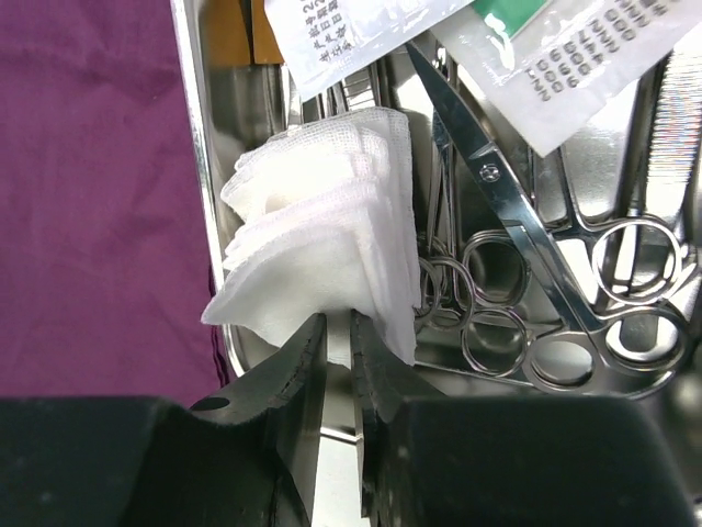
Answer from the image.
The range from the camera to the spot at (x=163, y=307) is 21.7 cm.
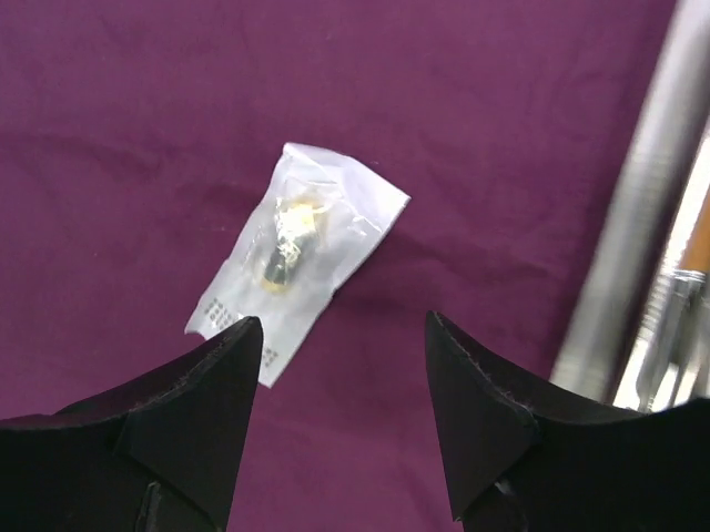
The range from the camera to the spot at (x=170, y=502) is 7.7 cm.
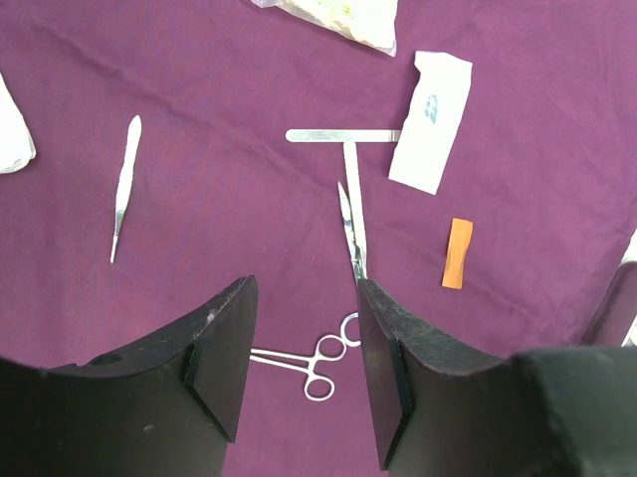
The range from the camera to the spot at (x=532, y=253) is 36.1 cm.
